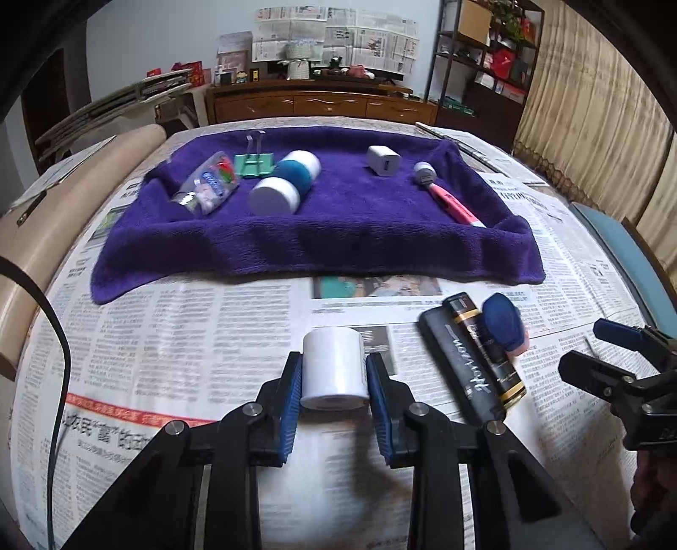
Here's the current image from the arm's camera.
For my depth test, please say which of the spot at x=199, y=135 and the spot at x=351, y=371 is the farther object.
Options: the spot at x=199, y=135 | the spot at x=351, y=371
the spot at x=199, y=135
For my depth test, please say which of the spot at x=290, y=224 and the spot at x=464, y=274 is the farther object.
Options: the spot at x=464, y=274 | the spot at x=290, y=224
the spot at x=464, y=274
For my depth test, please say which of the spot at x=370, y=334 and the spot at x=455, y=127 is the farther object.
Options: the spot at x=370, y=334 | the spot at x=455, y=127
the spot at x=455, y=127
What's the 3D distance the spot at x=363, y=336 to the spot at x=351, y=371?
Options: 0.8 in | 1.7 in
1.7 in
